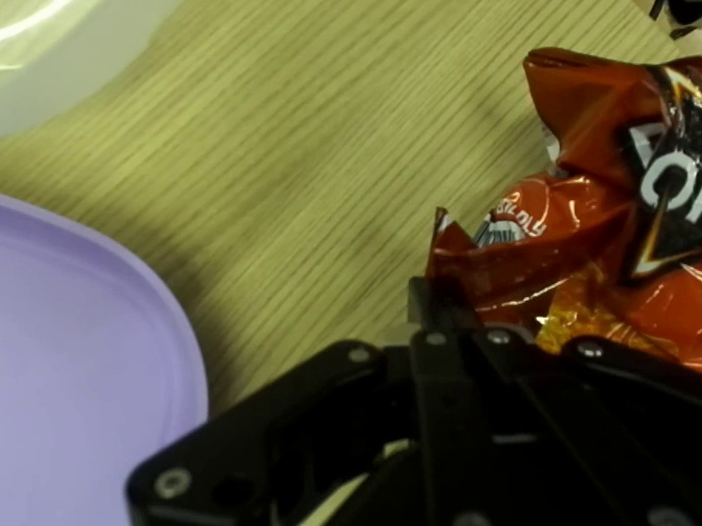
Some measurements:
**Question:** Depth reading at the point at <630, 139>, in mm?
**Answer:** 174

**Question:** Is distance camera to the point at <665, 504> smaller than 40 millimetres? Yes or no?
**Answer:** no

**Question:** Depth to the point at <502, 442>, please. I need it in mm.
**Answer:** 101

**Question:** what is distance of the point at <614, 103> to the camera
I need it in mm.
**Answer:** 173

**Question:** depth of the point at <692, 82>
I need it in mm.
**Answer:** 173

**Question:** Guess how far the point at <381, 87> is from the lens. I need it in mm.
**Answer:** 220

